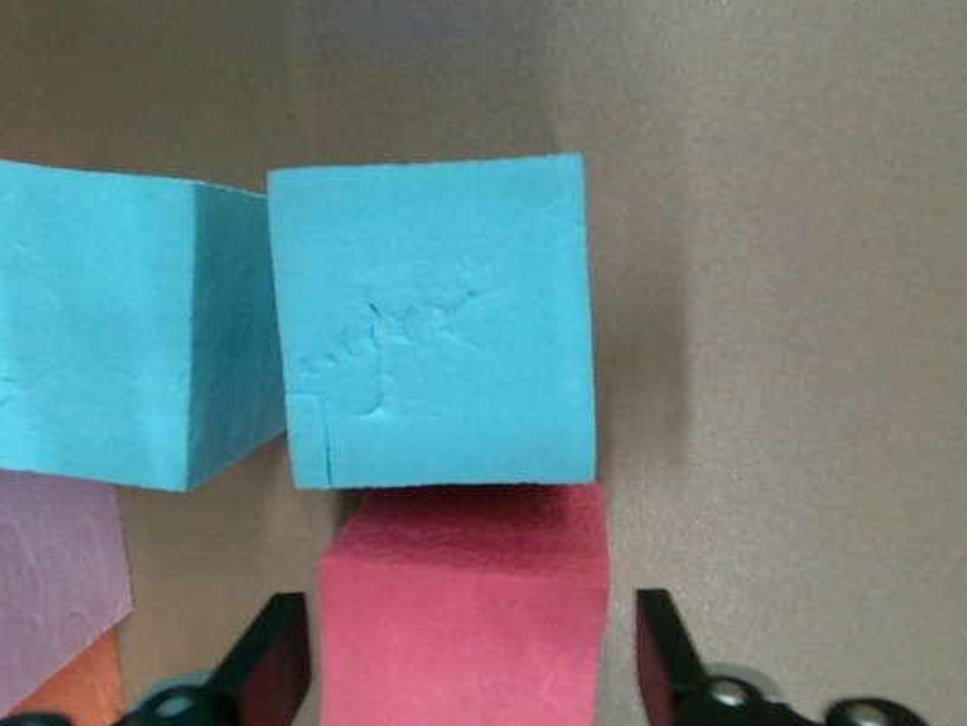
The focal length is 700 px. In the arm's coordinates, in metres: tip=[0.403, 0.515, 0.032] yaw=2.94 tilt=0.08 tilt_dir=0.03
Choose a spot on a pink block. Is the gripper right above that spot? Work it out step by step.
Pink block: at (464, 592)
Spot straight below the gripper: (472, 610)
Offset right in the picture ≈ 0.002 m
Offset up in the picture ≈ 0.016 m
Picture right, in the arm's axes = (cos(yaw), sin(yaw)) = (cos(2.94), sin(2.94)) = (-0.980, 0.200)
Picture up, in the arm's axes = (-sin(yaw), cos(yaw)) = (-0.200, -0.980)
Move = offset right * picture right + offset up * picture up = 0.002 * (-0.980, 0.200) + 0.016 * (-0.200, -0.980) = (-0.005, -0.015) m
Goal = tip + move = (0.403, 0.515) + (-0.005, -0.015) = (0.398, 0.500) m
Distance to move = sqrt((-0.005)^2 + (-0.015)^2) = 0.016 m
Lined up (within 0.02 m)? 0.016 < 0.02, so yes
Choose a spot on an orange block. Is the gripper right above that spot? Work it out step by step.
Orange block: at (86, 692)
Spot straight below the gripper: (472, 610)
Offset right in the picture ≈ -0.112 m
Offset up in the picture ≈ -0.037 m
Picture right, in the arm's axes = (cos(yaw), sin(yaw)) = (cos(2.94), sin(2.94)) = (-0.980, 0.200)
Picture up, in the arm's axes = (-sin(yaw), cos(yaw)) = (-0.200, -0.980)
Move = offset right * picture right + offset up * picture up = -0.112 * (-0.980, 0.200) + (-0.037) * (-0.200, -0.980) = (0.117, 0.014) m
Goal = tip + move = (0.403, 0.515) + (0.117, 0.014) = (0.520, 0.529) m
Distance to move = sqrt(0.117^2 + 0.014^2) = 0.118 m
Lined up (within 0.02 m)? 0.118 >= 0.02, so no
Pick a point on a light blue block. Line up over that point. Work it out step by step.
Light blue block: at (435, 297)
Spot straight below the gripper: (472, 610)
Offset right in the picture ≈ -0.002 m
Offset up in the picture ≈ 0.074 m
Picture right, in the arm's axes = (cos(yaw), sin(yaw)) = (cos(2.94), sin(2.94)) = (-0.980, 0.200)
Picture up, in the arm's axes = (-sin(yaw), cos(yaw)) = (-0.200, -0.980)
Move = offset right * picture right + offset up * picture up = -0.002 * (-0.980, 0.200) + 0.074 * (-0.200, -0.980) = (-0.013, -0.073) m
Goal = tip + move = (0.403, 0.515) + (-0.013, -0.073) = (0.390, 0.442) m
Distance to move = sqrt((-0.013)^2 + (-0.073)^2) = 0.074 m
Lined up already (within 0.02 m)? 0.074 >= 0.02, so no
